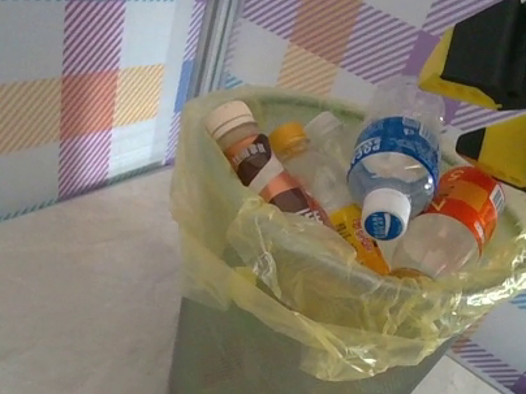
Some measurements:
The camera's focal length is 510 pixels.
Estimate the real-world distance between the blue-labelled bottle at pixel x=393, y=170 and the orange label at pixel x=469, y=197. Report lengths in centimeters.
approximately 7.4cm
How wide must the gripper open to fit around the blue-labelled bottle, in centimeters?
approximately 5.7cm
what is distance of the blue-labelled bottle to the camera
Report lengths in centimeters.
approximately 33.6cm
